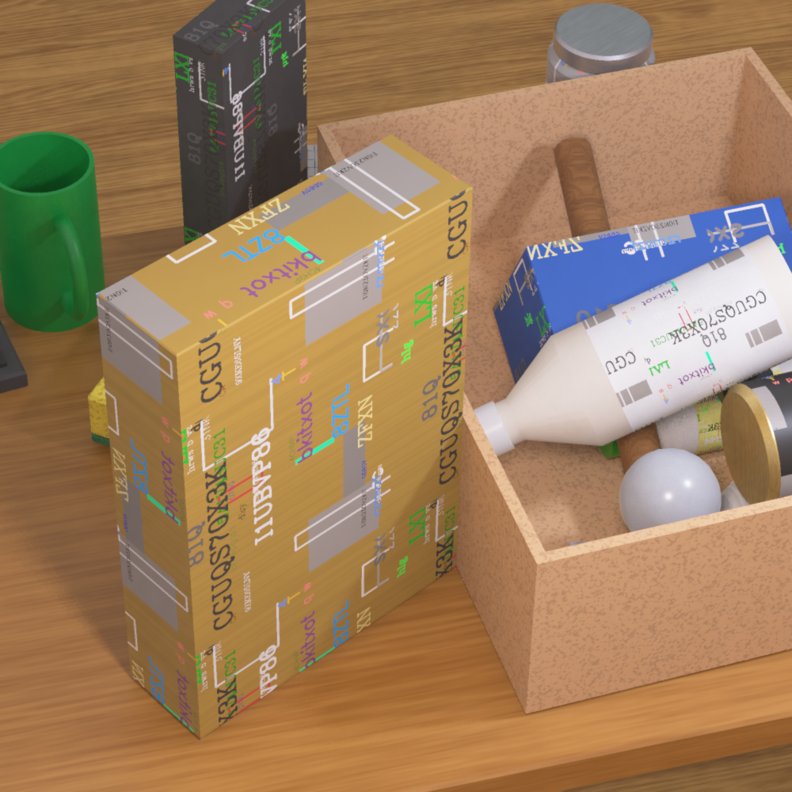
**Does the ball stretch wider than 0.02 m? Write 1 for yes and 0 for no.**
1

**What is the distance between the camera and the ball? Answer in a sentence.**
The ball lies at roughly 1.34 m from the camera.

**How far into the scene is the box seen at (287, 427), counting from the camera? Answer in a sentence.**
Seen from the camera, the box seen at (287, 427) lies at a depth of 1.24 m.

